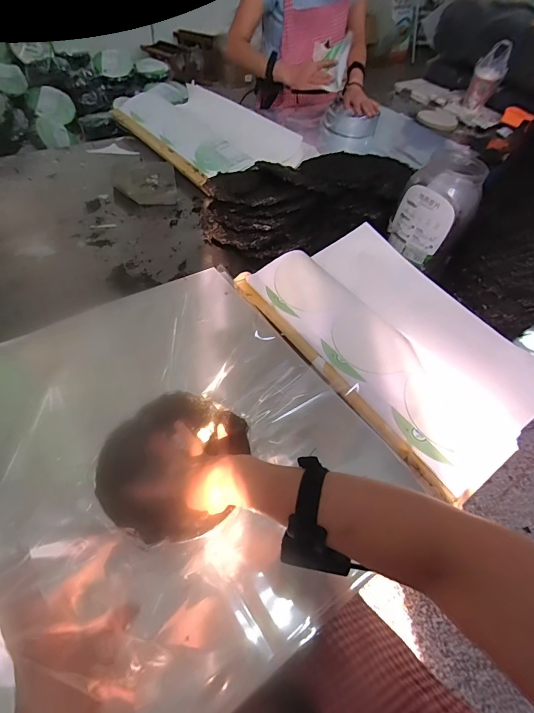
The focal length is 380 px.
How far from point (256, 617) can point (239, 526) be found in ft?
0.326

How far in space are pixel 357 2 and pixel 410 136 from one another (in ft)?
1.472

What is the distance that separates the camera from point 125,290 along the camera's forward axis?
67.6cm

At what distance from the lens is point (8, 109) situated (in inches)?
53.47

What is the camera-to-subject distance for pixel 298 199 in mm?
778

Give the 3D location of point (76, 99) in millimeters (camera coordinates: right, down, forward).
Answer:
(-749, -1006, 1474)

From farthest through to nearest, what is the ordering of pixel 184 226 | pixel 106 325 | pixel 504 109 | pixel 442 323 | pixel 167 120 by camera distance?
pixel 504 109
pixel 167 120
pixel 184 226
pixel 442 323
pixel 106 325

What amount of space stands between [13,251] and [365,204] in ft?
2.430

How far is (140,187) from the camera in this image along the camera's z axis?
2.931ft

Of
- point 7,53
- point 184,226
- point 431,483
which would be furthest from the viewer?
point 7,53

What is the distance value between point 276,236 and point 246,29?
2.885 feet

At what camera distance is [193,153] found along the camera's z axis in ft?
3.146

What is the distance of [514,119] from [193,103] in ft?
3.618

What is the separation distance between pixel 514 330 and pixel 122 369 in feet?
2.393

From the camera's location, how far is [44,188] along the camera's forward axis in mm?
865

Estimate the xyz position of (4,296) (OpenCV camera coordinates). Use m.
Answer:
(-0.461, -0.106, 0.662)

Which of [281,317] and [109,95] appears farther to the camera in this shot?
[109,95]

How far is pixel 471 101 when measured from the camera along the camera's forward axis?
4.670ft

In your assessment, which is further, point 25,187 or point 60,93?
point 60,93

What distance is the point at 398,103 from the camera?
1.574m

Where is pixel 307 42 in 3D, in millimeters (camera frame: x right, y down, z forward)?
(130, -1008, 1209)

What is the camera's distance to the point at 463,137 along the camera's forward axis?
143.3 cm

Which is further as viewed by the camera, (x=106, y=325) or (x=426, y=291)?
(x=426, y=291)
